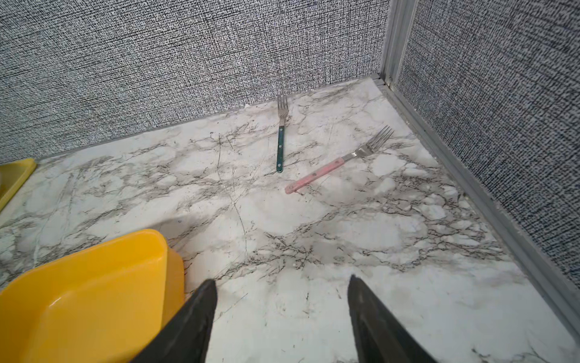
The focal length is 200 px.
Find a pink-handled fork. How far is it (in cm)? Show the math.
Pixel: (369, 148)
Edges: (293, 192), (393, 131)
Span in pixels = √((393 - 293)² + (192 - 131)²) = 117 px
Actual span ≈ 23.1 cm
Depth = focal length × actual span / span in pixels = 200 × 23.1 / 117 = 39.5 cm
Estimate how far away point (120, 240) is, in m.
0.279
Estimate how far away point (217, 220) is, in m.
0.353
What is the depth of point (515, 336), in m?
0.207
